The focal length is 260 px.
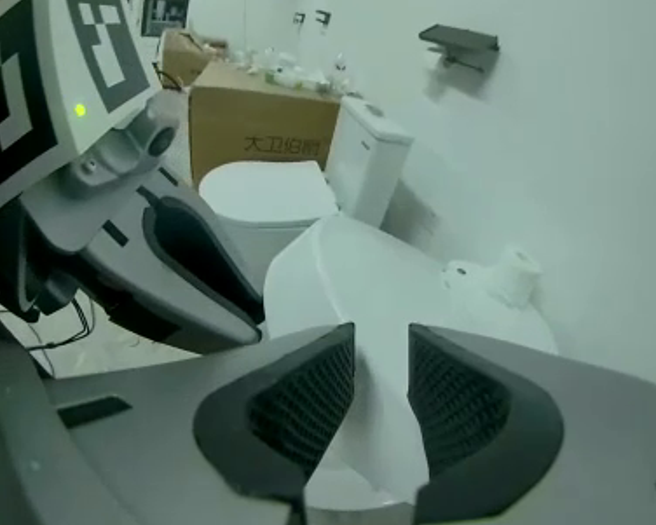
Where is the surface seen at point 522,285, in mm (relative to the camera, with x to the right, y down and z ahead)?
(403, 67, 470)

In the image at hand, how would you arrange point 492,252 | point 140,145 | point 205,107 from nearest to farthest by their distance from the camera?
point 140,145
point 492,252
point 205,107

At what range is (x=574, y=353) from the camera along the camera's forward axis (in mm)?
448

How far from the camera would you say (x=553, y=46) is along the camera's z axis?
333 mm

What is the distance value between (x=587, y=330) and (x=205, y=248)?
2.299 ft

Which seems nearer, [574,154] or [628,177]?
[628,177]

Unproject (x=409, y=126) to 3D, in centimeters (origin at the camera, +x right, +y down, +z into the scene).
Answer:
(30.5, -52.5, 89.2)

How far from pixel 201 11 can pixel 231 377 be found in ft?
14.391

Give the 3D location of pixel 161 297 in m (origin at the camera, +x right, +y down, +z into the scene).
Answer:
(-0.072, 0.017, 0.111)

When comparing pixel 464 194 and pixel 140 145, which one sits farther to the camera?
pixel 464 194

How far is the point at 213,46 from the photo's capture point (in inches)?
106.98

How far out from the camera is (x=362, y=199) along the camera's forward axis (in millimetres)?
764

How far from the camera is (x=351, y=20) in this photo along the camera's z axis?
1.212 m

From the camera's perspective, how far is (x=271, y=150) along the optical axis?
1.096m

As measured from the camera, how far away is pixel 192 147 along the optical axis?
0.995 m

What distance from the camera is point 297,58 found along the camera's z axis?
2367 mm

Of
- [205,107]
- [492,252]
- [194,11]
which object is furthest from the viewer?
[194,11]

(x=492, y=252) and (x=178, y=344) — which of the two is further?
(x=492, y=252)

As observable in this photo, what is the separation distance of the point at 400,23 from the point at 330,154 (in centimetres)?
69.4

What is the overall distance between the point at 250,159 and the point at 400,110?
2.246 ft

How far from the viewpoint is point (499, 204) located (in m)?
0.593

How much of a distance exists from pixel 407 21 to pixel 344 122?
0.587 metres

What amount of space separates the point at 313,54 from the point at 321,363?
8.411ft
